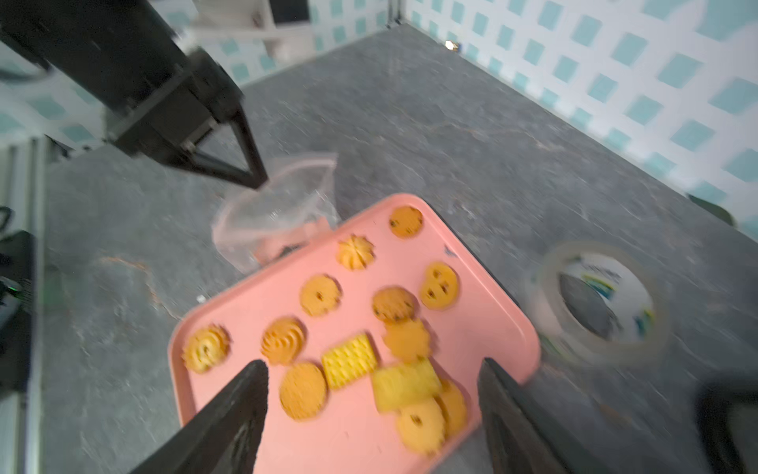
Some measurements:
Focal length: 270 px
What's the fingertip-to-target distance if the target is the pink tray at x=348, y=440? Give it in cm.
Approximately 17.4 centimetres.
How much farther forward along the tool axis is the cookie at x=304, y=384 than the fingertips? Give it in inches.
Roughly 3.7 inches ahead of the tips.
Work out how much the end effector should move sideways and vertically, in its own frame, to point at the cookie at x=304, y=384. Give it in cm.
Shift 6.4 centimetres left and 13.5 centimetres down.
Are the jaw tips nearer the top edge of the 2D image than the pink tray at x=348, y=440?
Yes.
